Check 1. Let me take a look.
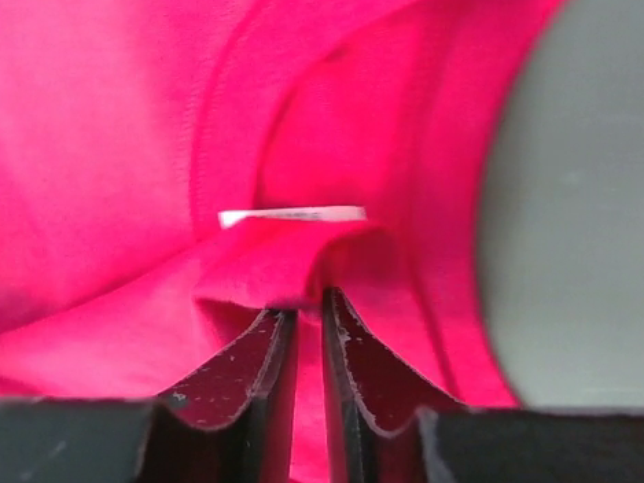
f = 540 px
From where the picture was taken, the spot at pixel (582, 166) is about 11.8 cm away.
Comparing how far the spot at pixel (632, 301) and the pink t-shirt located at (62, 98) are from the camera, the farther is the pink t-shirt located at (62, 98).
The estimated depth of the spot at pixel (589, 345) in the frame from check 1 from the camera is 13.8 cm.
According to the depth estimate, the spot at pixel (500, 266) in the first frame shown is 13.7 cm from the camera.
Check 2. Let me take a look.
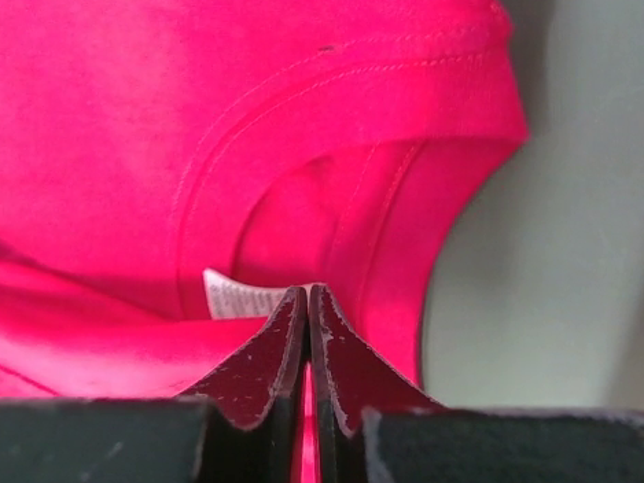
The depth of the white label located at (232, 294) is 17.5 cm.
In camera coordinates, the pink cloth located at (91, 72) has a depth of 15.9 cm.
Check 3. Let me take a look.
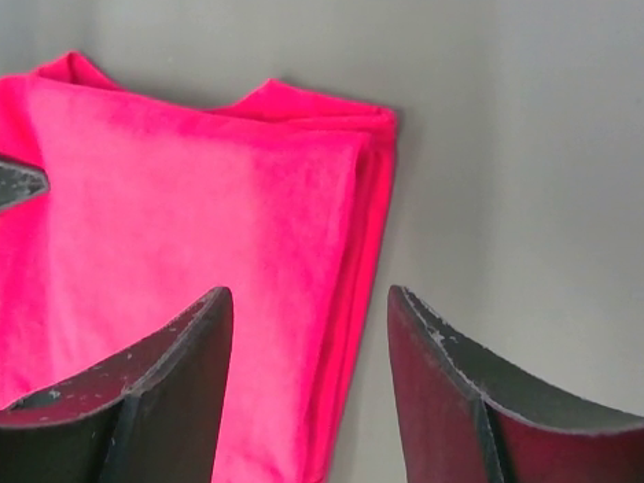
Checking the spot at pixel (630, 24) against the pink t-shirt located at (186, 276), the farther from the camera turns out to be the pink t-shirt located at (186, 276).
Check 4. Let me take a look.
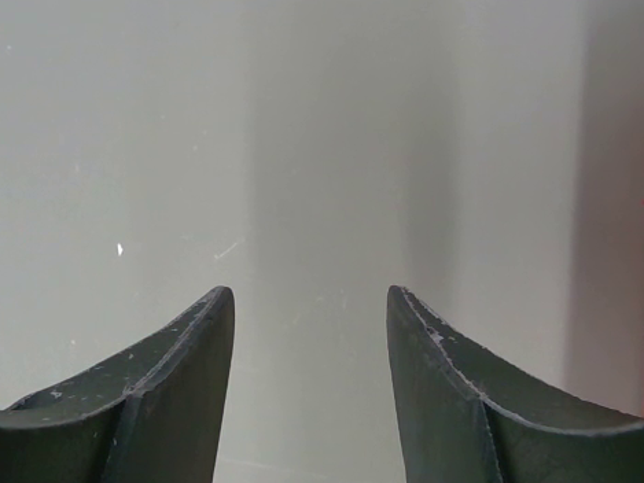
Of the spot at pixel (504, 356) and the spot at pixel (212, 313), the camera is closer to the spot at pixel (212, 313).
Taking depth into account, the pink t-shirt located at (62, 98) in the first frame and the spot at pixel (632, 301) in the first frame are 16.8 cm apart.
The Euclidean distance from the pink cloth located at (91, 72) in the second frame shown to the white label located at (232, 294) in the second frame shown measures 8.1 cm.
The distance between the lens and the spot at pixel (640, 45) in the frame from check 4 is 22.8 cm.
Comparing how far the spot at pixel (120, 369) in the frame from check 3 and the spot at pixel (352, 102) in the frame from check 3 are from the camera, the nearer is the spot at pixel (120, 369) in the frame from check 3.
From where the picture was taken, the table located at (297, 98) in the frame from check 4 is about 28.1 cm away.
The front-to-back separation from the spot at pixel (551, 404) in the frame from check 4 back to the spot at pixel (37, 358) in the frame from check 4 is 27.4 cm.
